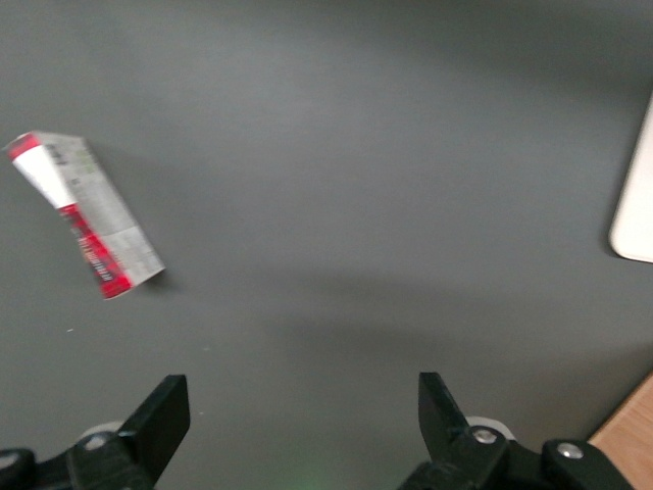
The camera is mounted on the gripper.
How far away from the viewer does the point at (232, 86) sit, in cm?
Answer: 53.6
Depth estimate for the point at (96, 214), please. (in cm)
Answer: 50.2
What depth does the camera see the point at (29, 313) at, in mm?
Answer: 601
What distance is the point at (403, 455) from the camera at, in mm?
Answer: 655
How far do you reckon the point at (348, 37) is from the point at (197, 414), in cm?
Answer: 61.0
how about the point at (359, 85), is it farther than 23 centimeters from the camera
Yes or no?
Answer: Yes
